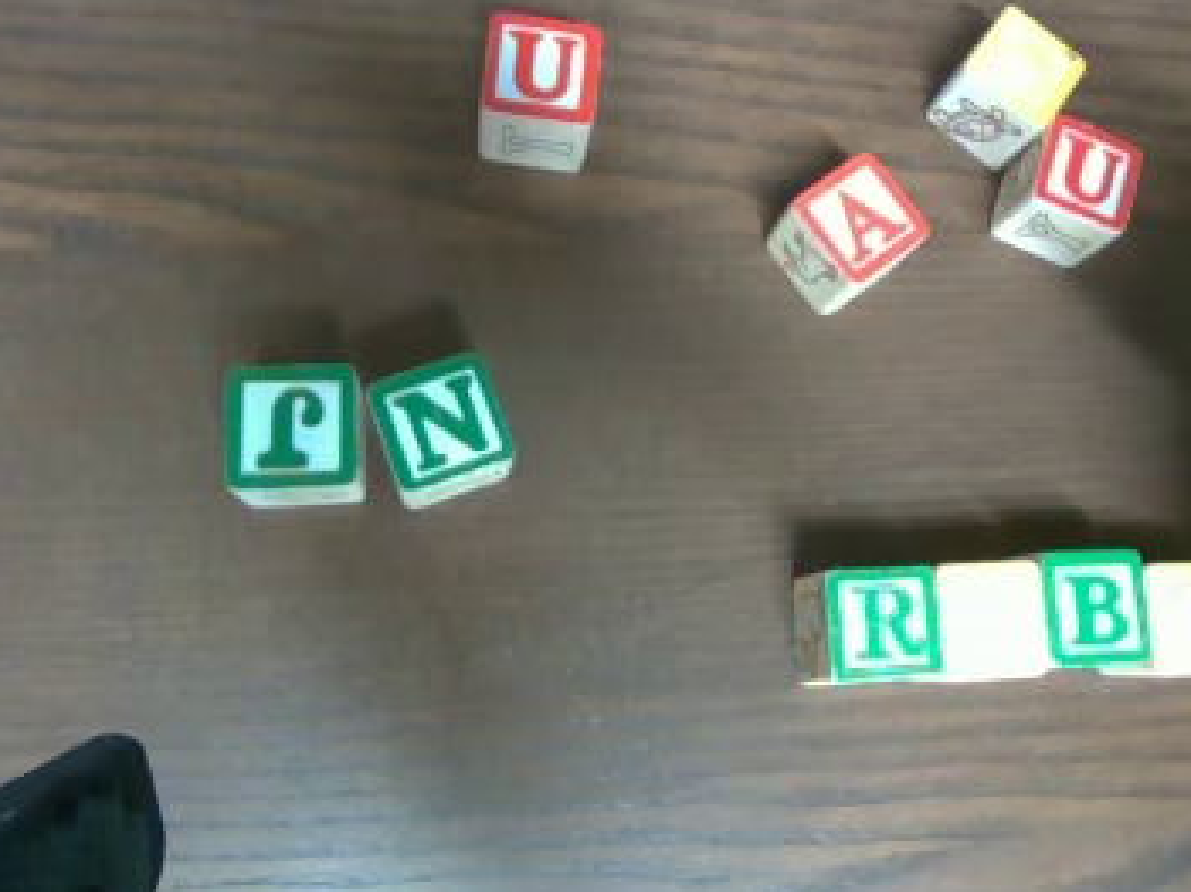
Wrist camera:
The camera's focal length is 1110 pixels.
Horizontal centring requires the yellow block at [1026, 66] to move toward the left.
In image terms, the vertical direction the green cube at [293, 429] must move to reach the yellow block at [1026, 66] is up.
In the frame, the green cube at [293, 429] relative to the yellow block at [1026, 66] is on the left.
